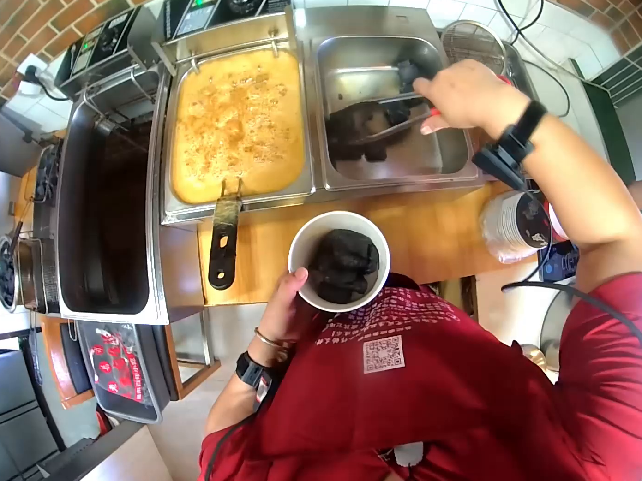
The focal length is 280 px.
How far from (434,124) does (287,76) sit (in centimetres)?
27.7

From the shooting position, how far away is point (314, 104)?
437 mm

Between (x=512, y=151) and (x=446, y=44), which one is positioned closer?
(x=512, y=151)

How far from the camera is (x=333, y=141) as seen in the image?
523 millimetres

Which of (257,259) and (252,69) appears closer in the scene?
(252,69)

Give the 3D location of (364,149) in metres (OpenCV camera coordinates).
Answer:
(0.082, -0.172, 0.513)

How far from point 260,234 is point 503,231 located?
0.517m

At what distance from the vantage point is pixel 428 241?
0.576 meters

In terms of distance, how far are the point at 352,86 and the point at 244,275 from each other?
46.4cm

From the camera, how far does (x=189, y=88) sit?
0.454m

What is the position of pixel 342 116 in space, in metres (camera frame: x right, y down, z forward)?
(0.039, -0.244, 0.522)

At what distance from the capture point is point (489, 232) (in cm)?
55.2

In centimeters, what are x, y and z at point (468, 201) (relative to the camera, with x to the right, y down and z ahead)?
(33.9, -9.0, 59.0)

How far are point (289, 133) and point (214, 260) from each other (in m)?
0.236

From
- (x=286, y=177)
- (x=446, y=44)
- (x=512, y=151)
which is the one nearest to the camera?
(x=512, y=151)

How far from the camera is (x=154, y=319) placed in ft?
1.336

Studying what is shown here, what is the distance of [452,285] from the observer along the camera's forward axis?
0.933m

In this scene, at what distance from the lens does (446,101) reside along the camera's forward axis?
29.0 centimetres

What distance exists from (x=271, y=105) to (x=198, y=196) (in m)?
0.197

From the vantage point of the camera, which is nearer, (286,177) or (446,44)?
(286,177)

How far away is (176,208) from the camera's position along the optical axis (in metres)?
0.433

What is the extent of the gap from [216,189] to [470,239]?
0.539 m

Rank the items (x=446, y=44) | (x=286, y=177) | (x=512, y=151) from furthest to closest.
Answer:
(x=446, y=44) > (x=286, y=177) > (x=512, y=151)
